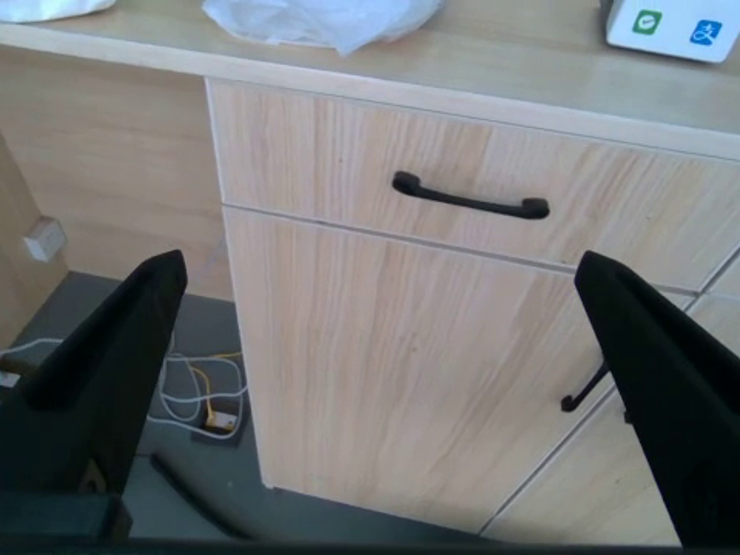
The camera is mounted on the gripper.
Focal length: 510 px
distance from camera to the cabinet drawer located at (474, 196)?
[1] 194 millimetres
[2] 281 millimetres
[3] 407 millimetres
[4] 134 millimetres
[3] 407 millimetres
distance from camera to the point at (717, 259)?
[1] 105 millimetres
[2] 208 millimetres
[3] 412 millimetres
[3] 412 millimetres
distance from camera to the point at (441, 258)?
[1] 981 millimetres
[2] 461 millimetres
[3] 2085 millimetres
[2] 461 millimetres
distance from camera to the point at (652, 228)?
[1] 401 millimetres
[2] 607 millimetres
[1] 401 millimetres
